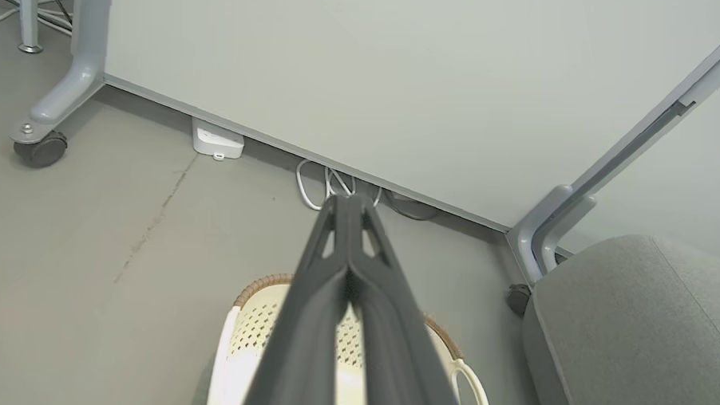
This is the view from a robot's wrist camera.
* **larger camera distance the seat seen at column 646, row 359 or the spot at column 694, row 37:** The spot at column 694, row 37
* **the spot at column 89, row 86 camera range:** 0.63 metres
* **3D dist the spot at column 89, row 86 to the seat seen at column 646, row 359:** 0.93 metres
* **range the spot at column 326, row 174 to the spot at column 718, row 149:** 0.83 metres
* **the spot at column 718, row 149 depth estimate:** 0.78 metres
